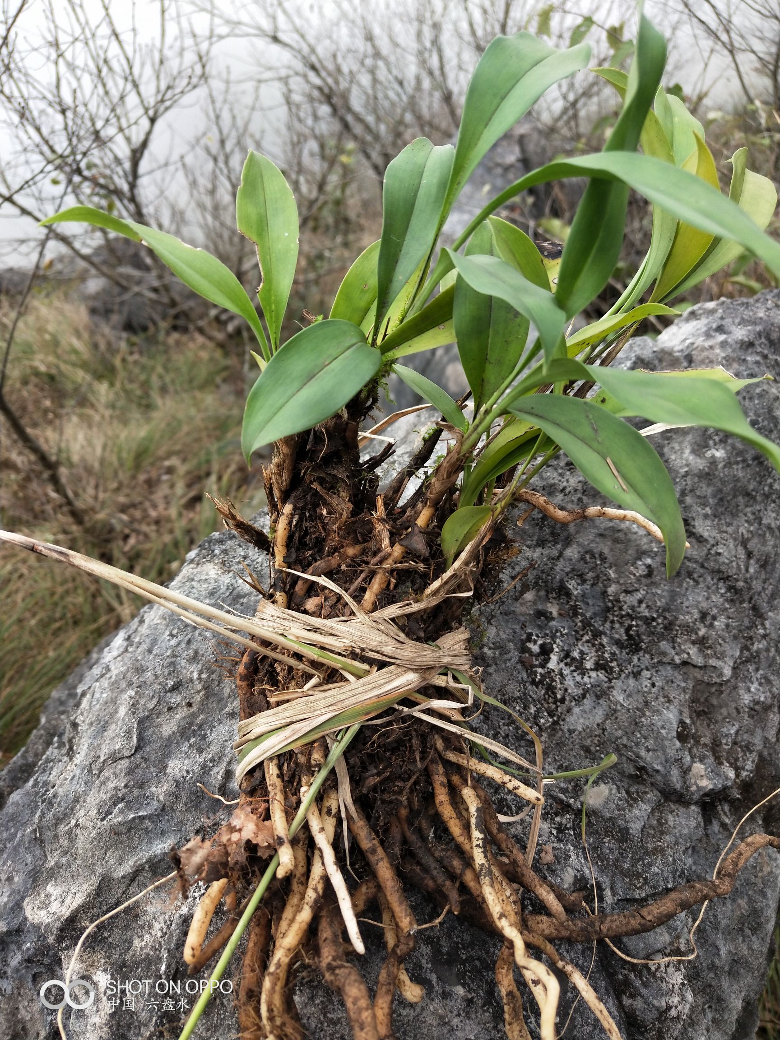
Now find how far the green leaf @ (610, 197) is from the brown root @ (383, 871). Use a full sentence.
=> A string stretched from the brown root @ (383, 871) to the green leaf @ (610, 197) would measure 238 millimetres.
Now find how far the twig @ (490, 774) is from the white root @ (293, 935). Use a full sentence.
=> A string stretched from the white root @ (293, 935) to the twig @ (490, 774) would measure 89 millimetres.
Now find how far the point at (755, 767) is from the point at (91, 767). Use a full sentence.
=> A string stretched from the point at (91, 767) to the point at (755, 767) would measure 329 millimetres.
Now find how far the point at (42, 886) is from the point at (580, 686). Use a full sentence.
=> A string stretched from the point at (580, 686) to the point at (42, 886) would measure 263 millimetres.
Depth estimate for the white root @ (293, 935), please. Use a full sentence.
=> The depth at the white root @ (293, 935) is 252 millimetres.
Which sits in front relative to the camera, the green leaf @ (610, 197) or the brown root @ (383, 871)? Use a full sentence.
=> Between the brown root @ (383, 871) and the green leaf @ (610, 197), the nearer to the camera turns out to be the green leaf.
